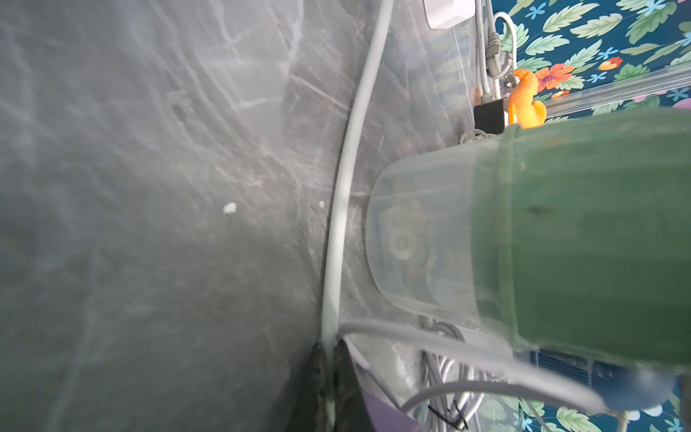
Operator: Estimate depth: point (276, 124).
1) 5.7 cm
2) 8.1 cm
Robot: 2
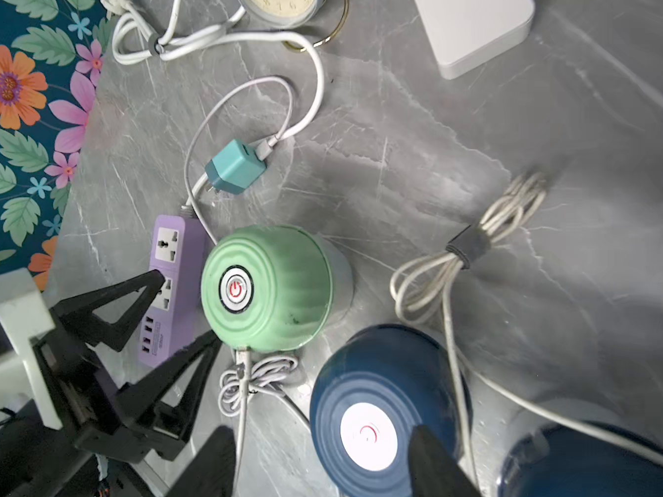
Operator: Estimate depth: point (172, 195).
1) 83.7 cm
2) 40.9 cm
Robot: 2
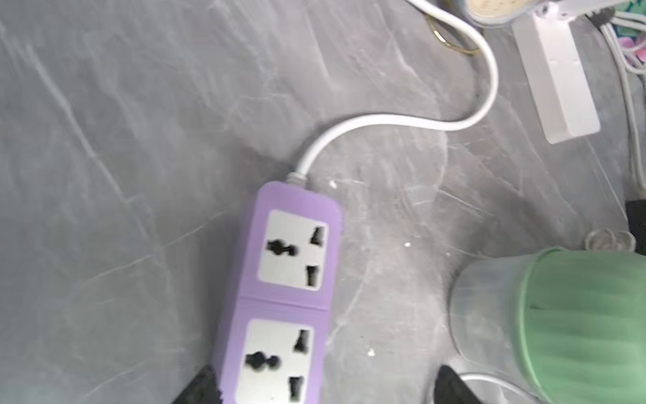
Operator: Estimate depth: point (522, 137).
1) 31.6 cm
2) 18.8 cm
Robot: 1
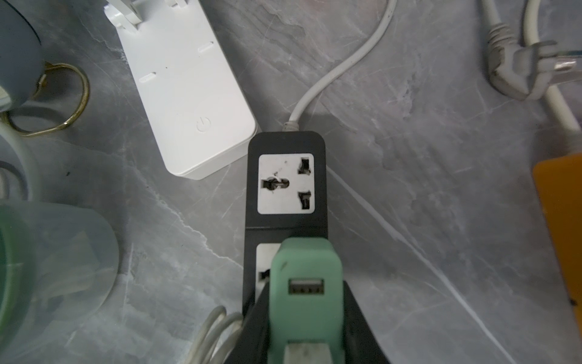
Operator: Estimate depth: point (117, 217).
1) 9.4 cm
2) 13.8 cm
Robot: 2
